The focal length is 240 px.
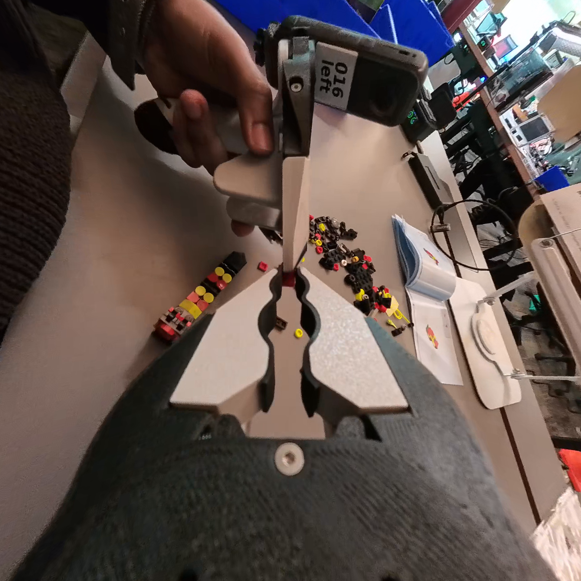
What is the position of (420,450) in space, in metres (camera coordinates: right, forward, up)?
(0.029, 0.055, -0.036)

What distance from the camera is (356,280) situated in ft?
1.007

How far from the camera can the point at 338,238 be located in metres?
0.314

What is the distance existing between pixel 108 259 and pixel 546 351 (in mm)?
3960

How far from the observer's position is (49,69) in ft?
0.507

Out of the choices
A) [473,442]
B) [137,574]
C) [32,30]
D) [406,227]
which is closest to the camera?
[137,574]

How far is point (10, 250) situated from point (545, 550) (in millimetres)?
636

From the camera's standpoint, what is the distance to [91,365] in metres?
0.149

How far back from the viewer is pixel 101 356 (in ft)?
0.503

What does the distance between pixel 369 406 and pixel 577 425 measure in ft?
13.287

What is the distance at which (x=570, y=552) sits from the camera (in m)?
0.363

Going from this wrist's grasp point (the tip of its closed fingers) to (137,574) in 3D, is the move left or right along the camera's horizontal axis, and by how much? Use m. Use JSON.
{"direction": "left", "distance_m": 0.023}

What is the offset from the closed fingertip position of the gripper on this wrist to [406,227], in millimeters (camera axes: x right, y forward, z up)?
(191, 249, 89)

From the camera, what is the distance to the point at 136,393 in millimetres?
66

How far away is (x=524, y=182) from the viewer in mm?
1394

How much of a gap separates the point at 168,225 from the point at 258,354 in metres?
0.173

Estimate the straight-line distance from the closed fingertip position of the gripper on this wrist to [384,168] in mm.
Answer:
421

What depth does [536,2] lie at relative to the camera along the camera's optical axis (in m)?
3.579

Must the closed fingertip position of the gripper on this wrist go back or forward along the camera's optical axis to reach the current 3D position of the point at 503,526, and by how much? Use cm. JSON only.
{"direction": "back", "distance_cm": 10.8}

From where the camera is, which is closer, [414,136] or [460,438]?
[460,438]

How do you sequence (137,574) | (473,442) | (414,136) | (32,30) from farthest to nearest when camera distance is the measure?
(414,136), (32,30), (473,442), (137,574)

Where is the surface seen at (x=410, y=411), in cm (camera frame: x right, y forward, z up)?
(3.1, 6.3, -3.1)

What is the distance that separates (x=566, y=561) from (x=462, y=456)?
1.899 ft

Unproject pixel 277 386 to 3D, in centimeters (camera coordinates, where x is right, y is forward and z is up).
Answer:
(-1.1, 20.8, -8.2)

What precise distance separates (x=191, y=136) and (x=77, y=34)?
25.03 inches

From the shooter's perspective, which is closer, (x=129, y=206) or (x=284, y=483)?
(x=284, y=483)
